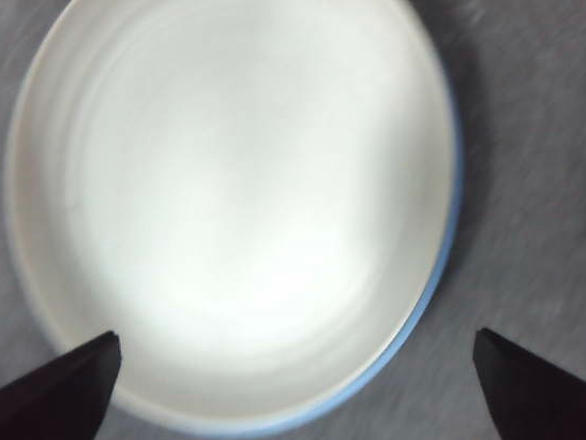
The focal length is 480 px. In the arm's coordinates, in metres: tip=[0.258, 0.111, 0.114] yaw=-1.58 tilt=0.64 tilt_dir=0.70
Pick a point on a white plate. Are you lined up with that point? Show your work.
White plate: pixel (231, 195)
Where the gripper would land, going straight down: (378, 323)
Offset right in the picture ≈ -0.073 m
Offset up in the picture ≈ 0.056 m
Picture right, in the arm's axes = (cos(yaw), sin(yaw)) = (cos(-1.58), sin(-1.58)) = (-0.009, -1.000)
Picture up, in the arm's axes = (-sin(yaw), cos(yaw)) = (1.000, -0.009)
Move = offset right × picture right + offset up × picture up = -0.073 × (-0.009, -1.000) + 0.056 × (1.000, -0.009) = (0.057, 0.072) m
New position = tip + move = (0.258, 0.111) + (0.057, 0.072) = (0.315, 0.183) m
Length of the move = √(0.057² + 0.072²) = 0.092 m
Lined up (within 0.02 m)? 0.092 ≥ 0.02, so no
